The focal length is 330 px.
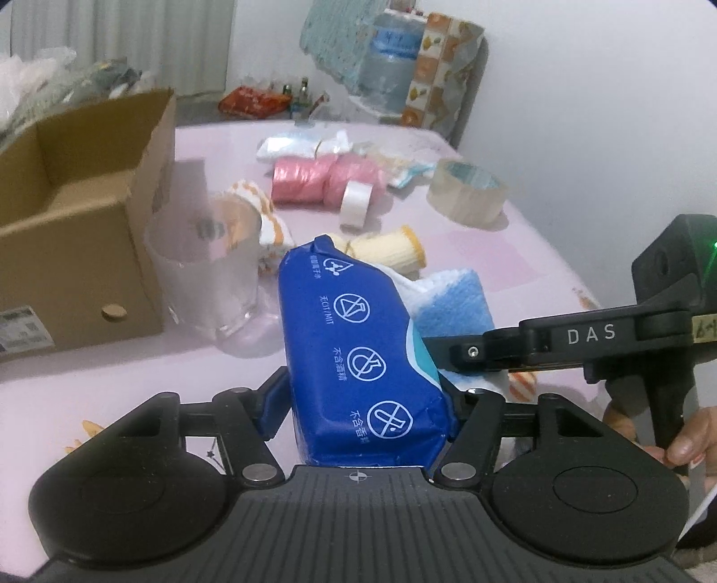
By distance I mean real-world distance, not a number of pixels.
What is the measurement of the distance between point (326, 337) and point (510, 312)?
0.786 feet

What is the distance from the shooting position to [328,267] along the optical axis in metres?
0.14

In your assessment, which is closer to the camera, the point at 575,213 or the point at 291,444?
the point at 291,444

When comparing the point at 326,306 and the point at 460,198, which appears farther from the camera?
the point at 460,198

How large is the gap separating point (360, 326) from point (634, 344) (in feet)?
0.37

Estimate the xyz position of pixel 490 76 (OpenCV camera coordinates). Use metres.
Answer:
(0.423, -0.717, 0.871)

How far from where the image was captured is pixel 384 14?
2.897ft

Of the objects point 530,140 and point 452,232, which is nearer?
point 452,232

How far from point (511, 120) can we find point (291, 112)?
1562mm

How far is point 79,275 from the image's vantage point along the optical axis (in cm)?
15.0

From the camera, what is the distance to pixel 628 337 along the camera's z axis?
0.10m

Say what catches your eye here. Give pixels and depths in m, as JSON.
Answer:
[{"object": "pink table", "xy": [516, 269], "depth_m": 0.355}]

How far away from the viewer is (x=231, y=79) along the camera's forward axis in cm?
214.3

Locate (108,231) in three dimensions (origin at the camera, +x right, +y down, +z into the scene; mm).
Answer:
(-137, -35, 142)

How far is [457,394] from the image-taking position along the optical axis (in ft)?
0.35

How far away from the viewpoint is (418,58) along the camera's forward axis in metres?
0.88

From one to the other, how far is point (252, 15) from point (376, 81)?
170.4 cm

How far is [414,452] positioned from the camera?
97 mm
